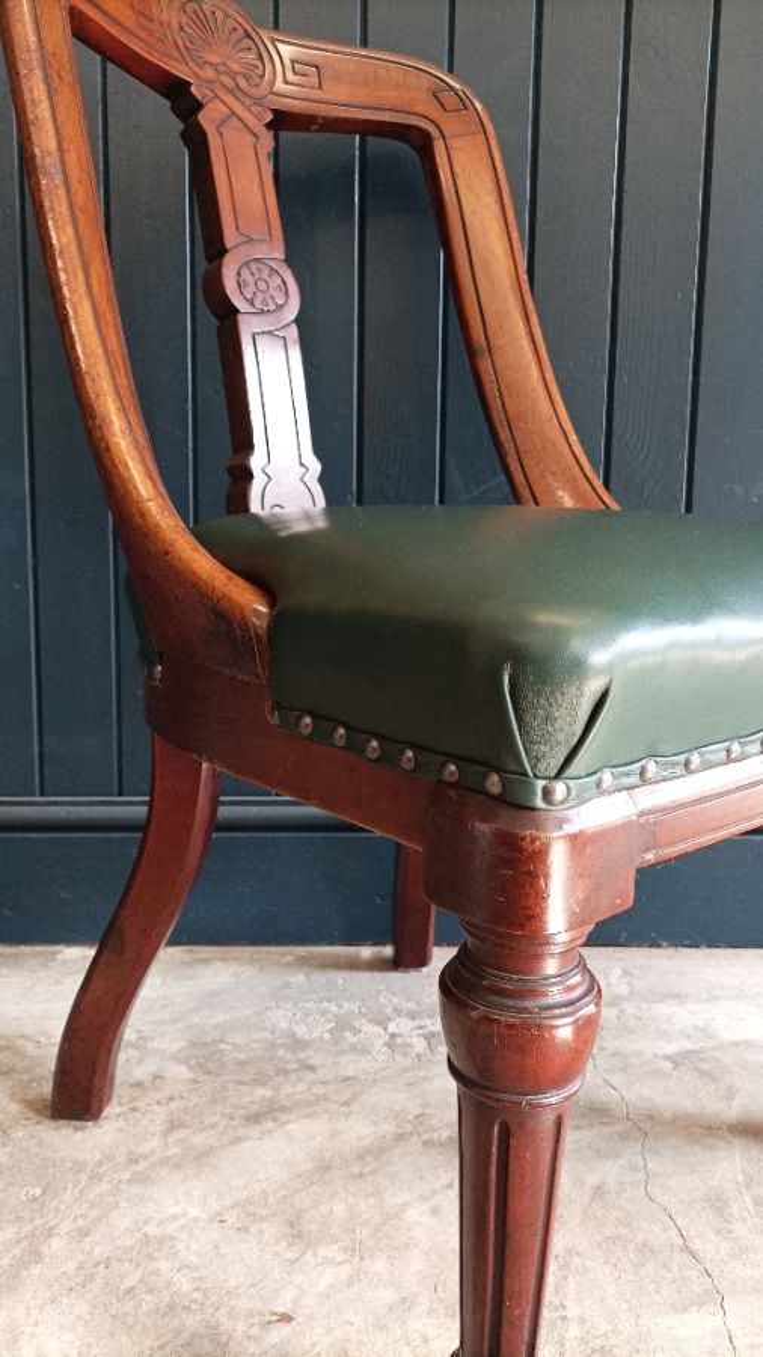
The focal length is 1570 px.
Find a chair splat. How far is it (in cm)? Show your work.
Position in the image: (254, 308)
Edge pixels: (220, 100), (281, 507)
Size in pixels = √((281 - 220)² + (507 - 100)²) = 412 px
Real size ≈ 38.0 cm
Distance = focal length · real size / size in pixels = 1570 · 38.0 / 412 = 144.8 cm
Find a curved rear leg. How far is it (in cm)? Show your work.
Position in the image: (136, 929)
Edge pixels: (67, 1116), (196, 760)
Size in pixels = √((196 - 67)² + (1116 - 760)²) = 379 px
Real size ≈ 33.1 cm
Distance = focal length · real size / size in pixels = 1570 · 33.1 / 379 = 137.1 cm
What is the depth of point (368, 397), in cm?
173.5
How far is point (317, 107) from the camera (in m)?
1.494
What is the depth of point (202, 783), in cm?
133.5
